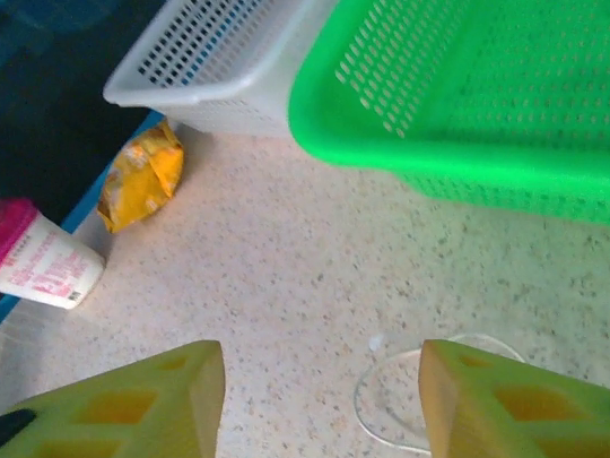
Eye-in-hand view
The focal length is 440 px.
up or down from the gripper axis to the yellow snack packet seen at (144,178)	Down.
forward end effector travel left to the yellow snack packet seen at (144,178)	33.8 centimeters.
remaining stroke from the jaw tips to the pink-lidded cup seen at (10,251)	25.9 centimeters.
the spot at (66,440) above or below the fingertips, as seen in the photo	Below.
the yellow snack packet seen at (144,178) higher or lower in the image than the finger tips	Higher.
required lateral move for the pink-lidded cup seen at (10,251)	Left.
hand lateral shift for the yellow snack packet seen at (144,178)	17.4 centimeters to the left.
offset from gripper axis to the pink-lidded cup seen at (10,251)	27.2 centimeters to the left, then 14.2 centimeters down.
